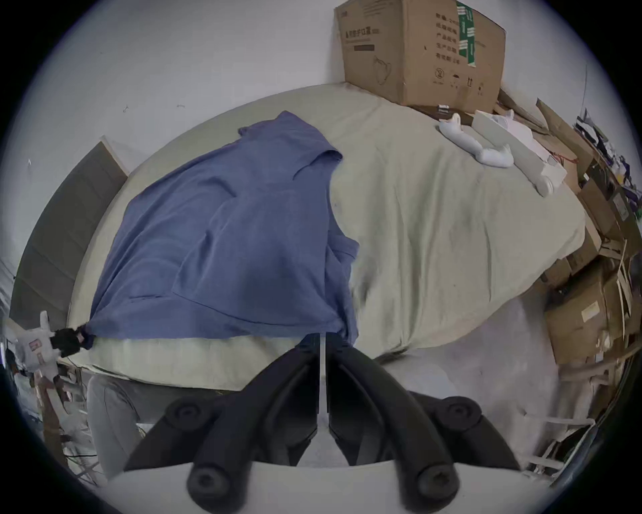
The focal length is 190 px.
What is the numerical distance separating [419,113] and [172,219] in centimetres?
69.3

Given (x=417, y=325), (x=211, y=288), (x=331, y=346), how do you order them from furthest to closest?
(x=211, y=288), (x=417, y=325), (x=331, y=346)

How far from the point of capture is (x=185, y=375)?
6.32 inches

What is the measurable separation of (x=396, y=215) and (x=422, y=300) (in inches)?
4.26

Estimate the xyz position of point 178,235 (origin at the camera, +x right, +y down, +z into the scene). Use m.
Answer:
(-0.243, -0.037, 0.264)

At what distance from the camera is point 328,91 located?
61.8 centimetres

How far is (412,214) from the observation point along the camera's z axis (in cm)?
21.9

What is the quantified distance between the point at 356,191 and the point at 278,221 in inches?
4.52

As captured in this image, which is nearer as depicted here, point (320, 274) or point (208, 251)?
point (320, 274)

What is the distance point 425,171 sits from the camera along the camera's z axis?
0.261 metres

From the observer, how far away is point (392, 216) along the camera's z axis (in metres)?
0.220

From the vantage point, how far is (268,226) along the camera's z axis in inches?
8.61

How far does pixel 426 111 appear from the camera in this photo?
423 millimetres

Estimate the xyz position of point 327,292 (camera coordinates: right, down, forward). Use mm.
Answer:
(6, 34, 182)

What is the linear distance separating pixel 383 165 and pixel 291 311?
0.850 feet

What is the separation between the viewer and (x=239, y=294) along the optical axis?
18.8 centimetres

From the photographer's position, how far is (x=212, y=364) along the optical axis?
0.166 m

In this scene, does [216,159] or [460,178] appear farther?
[216,159]

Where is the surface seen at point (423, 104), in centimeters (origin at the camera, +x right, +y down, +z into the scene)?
(35.9, -53.4, 45.5)

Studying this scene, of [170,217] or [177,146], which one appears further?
[177,146]

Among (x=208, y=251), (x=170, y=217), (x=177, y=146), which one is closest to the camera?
(x=208, y=251)

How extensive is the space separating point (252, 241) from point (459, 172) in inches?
13.92

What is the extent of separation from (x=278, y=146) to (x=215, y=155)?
197 millimetres
